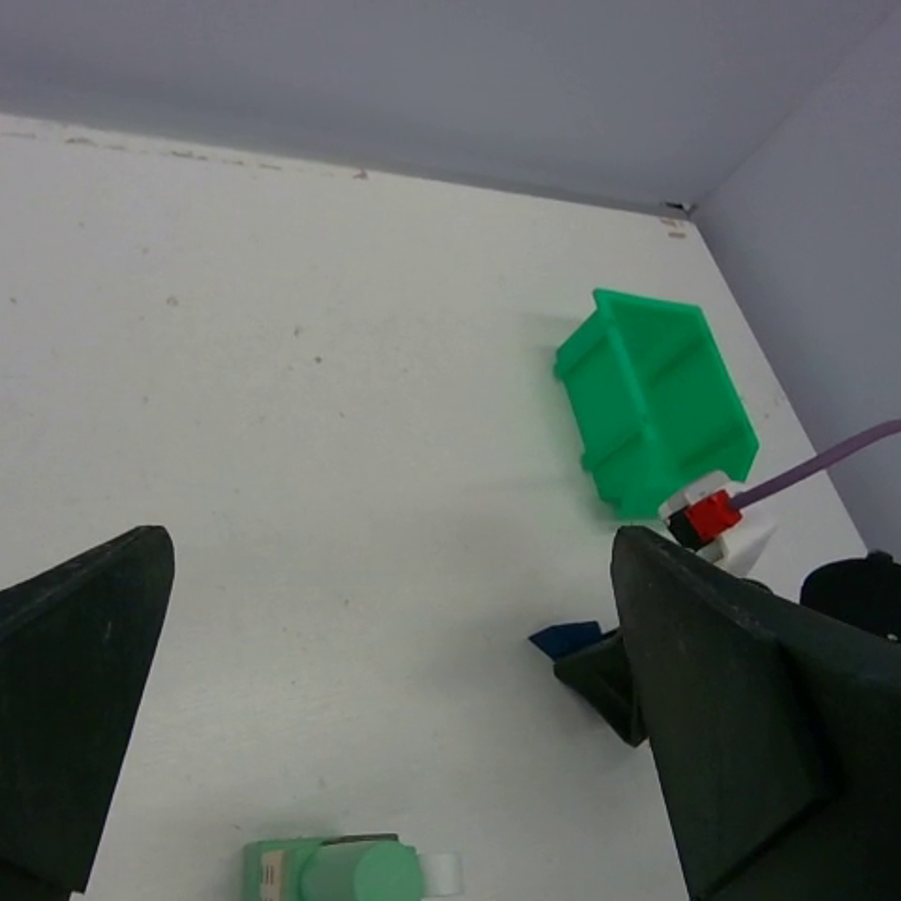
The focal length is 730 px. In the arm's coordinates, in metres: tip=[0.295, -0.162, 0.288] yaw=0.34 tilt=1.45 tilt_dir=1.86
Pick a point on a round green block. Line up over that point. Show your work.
Round green block: pixel (357, 871)
Where the gripper would land: (173, 801)
Offset right in the picture: about 0.053 m
Offset up in the picture: about -0.039 m
Picture right, in the arm's axes = (cos(yaw), sin(yaw)) = (cos(0.34), sin(0.34)) = (0.943, 0.333)
Picture up, in the arm's axes = (-sin(yaw), cos(yaw)) = (-0.333, 0.943)
Move = offset right * picture right + offset up * picture up = 0.053 * (0.943, 0.333) + (-0.039) * (-0.333, 0.943) = (0.063, -0.019) m
Target = tip + move = (0.295, -0.162) + (0.063, -0.019) = (0.358, -0.181) m
Length of the move = sqrt(0.063^2 + (-0.019)^2) = 0.066 m
Lined up to begin with (within 0.02 m)? 0.066 >= 0.02, so no
